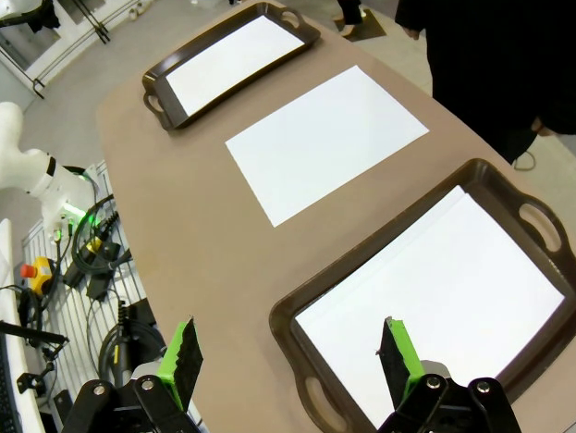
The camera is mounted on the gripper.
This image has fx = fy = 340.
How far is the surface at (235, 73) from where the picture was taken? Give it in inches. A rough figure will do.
The camera is 27 in from the surface at (235, 73).
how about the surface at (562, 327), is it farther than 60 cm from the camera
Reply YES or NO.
NO
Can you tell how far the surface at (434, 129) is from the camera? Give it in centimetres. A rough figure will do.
Around 48 cm.
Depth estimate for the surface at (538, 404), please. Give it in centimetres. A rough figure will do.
Somewhere near 28 cm.
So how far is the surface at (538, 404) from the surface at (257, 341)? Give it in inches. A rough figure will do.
15 in
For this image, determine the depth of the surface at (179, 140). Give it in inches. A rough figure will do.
It's about 26 in away.
